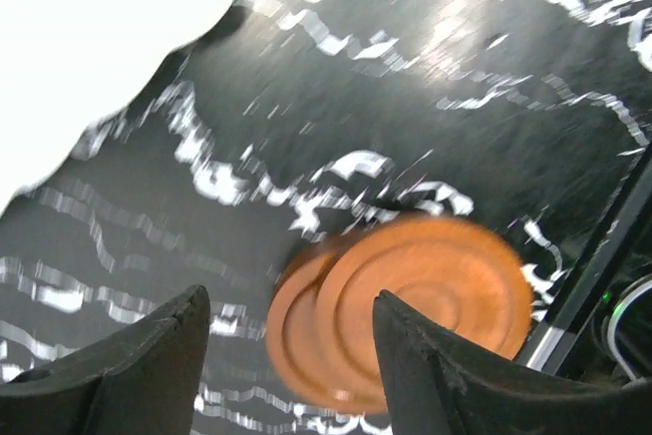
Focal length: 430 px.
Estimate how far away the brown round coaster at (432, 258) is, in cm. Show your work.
True span ≈ 10.3 cm
Opposite edges: (316, 330), (519, 270)
Span in pixels = √((519 - 316)² + (330 - 270)²) = 212 px
Distance from the camera = focal length · true span / span in pixels = 430 · 10.3 / 212 = 20.9 cm
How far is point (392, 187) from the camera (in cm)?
22.9
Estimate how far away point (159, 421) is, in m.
0.097
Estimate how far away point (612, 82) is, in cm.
20.5
